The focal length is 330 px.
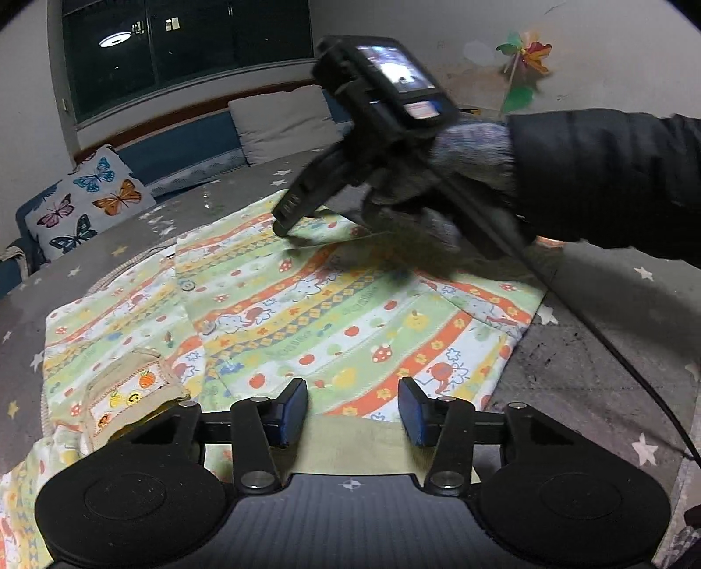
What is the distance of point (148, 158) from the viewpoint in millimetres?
1343

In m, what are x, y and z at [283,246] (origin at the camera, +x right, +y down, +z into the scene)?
(-0.065, -0.056, 0.296)

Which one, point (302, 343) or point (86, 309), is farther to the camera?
point (86, 309)

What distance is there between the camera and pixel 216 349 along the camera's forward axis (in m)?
0.200

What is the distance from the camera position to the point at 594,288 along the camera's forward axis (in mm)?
222

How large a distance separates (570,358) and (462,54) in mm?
1914

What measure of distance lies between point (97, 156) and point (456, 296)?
5.811 feet

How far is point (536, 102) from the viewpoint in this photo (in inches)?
45.81

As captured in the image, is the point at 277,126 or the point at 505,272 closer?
the point at 505,272

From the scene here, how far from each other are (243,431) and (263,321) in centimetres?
15.1

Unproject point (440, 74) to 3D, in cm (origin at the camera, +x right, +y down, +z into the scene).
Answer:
(51.9, -138.9, 153.1)

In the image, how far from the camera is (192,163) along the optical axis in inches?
59.77

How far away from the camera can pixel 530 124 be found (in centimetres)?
15.3

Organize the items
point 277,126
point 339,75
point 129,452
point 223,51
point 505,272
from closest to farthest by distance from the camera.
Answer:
point 129,452, point 339,75, point 505,272, point 277,126, point 223,51

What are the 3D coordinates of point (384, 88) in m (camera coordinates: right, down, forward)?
(0.016, -0.116, 0.144)

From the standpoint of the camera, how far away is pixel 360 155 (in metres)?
0.170

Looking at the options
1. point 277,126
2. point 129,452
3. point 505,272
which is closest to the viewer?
point 129,452

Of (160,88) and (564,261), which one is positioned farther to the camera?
(160,88)

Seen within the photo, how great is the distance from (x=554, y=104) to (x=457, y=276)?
61.08 inches

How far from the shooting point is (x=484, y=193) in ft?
0.591

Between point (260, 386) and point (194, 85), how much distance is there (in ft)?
8.326

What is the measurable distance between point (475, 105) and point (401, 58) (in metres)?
1.769

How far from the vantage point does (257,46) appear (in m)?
1.956
